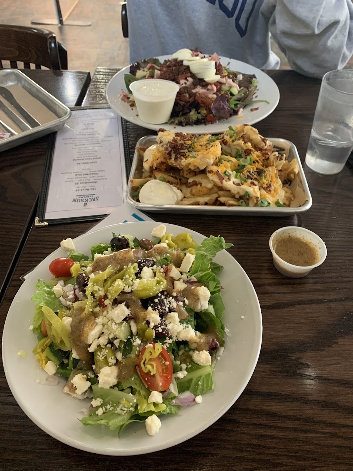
> From this photo, how wide is the plastic dressing cup at pixel x=304, y=237? Measure in mm. Return JSON.
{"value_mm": 66}
> Please estimate the real-world length of the stainless steel tray at pixel x=225, y=209, taking its longest visible dimension. Measure in mm. Return JSON.
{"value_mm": 230}
> I'd like to know the width of the paper menu. Measure in mm. Return JSON.
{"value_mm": 113}
